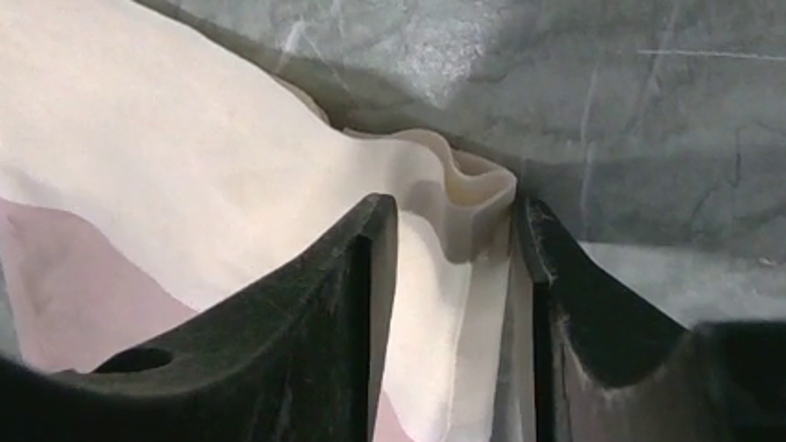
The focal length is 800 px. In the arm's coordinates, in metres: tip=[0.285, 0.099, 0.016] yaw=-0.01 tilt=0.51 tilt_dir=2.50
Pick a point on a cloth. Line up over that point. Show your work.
Cloth: at (174, 172)
Spot straight below the gripper: (456, 213)
Gap right in the picture ≈ -0.071 m
Gap up in the picture ≈ -0.012 m (as if seen from straight overhead; perspective puts the point's pixel above the landing spot)
Picture right, in the arm's axes = (cos(yaw), sin(yaw)) = (cos(-0.01), sin(-0.01)) = (1.000, -0.010)
Picture up, in the arm's axes = (-sin(yaw), cos(yaw)) = (0.010, 1.000)
Move = gap right * picture right + gap up * picture up = -0.071 * (1.000, -0.010) + (-0.012) * (0.010, 1.000) = (-0.071, -0.011) m
New position = tip + move = (0.285, 0.099) + (-0.071, -0.011) = (0.214, 0.088) m
Length of the move = sqrt((-0.071)^2 + (-0.011)^2) = 0.072 m
Lined up before moving (within 0.02 m)? 0.072 >= 0.02, so no
